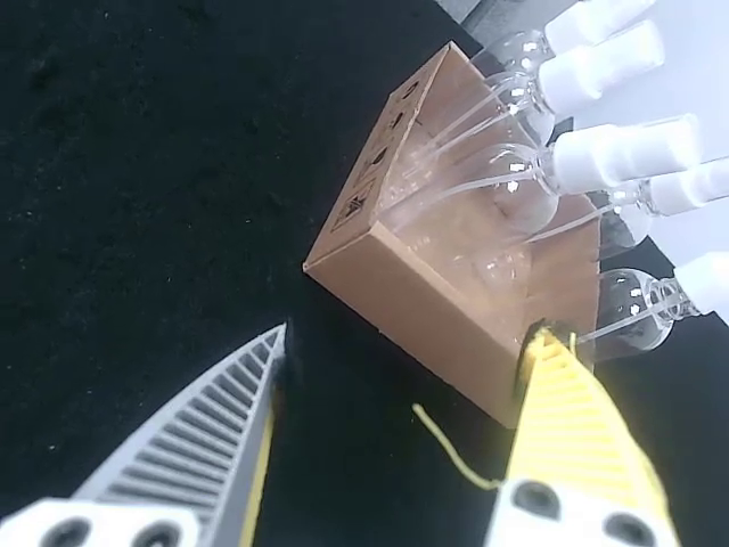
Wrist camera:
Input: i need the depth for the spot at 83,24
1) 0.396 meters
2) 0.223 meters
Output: 2)
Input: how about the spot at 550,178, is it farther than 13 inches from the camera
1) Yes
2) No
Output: 2)
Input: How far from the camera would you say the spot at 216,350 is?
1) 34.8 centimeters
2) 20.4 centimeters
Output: 2)
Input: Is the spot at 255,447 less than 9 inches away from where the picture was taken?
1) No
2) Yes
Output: 2)
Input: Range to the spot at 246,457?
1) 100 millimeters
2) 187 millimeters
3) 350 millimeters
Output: 1)
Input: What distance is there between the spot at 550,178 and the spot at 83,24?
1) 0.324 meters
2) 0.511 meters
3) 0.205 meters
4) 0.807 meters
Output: 3)
